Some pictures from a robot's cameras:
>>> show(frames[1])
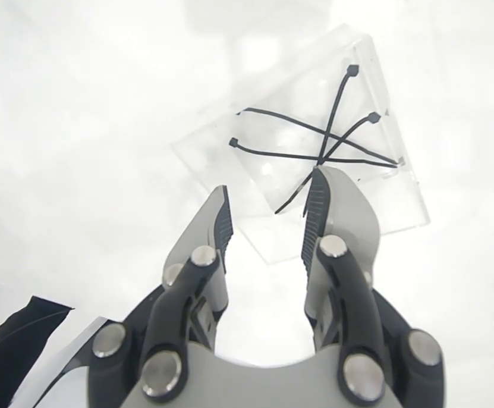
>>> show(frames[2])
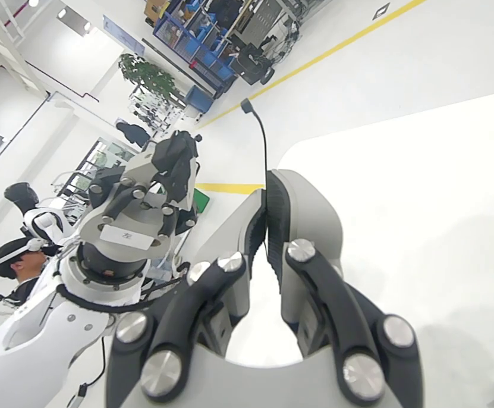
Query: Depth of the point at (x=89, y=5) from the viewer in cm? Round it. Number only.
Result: 395
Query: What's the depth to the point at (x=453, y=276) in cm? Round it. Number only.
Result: 23
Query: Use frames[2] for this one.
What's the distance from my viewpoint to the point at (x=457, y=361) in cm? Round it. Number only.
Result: 20
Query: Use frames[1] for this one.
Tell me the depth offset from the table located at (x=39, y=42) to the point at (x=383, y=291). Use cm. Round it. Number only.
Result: 7
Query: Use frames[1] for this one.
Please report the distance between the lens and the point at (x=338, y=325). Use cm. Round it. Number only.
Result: 7
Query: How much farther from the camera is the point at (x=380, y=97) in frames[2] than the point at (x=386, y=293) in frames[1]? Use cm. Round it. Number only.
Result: 128
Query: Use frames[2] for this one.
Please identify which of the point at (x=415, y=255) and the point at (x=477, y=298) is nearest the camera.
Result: point at (x=477, y=298)
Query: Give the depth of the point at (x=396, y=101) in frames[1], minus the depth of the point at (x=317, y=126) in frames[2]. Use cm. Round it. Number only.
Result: -179
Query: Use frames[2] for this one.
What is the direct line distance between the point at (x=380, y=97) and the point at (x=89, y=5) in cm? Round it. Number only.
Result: 462
